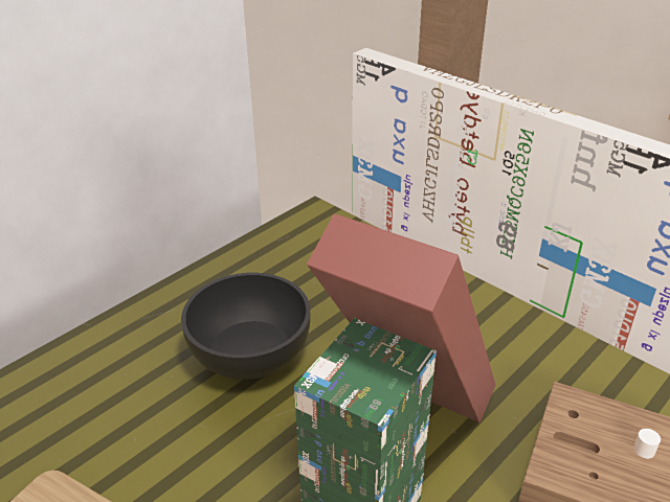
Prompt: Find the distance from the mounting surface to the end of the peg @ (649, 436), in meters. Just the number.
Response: 0.013

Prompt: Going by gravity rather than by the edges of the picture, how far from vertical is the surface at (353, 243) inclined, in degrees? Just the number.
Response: 59

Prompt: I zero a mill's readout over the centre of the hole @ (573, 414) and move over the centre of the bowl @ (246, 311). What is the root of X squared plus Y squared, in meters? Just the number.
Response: 0.234

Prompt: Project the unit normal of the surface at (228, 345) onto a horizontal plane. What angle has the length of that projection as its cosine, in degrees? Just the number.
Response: 90

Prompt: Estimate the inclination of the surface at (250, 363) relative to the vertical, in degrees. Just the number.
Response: 3

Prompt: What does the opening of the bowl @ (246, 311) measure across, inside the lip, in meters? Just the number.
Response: 0.087

